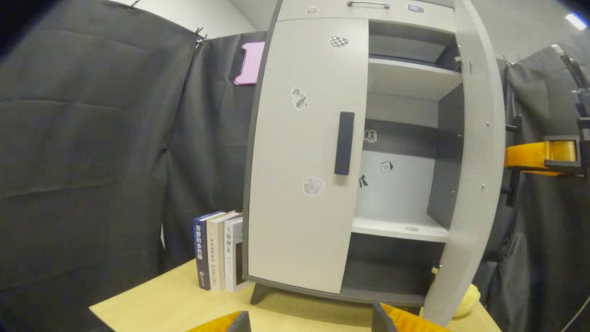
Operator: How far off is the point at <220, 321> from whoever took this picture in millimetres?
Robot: 111 millimeters.
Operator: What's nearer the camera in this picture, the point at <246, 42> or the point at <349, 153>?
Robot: The point at <349, 153>.
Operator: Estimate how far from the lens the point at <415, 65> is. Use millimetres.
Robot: 505 millimeters.
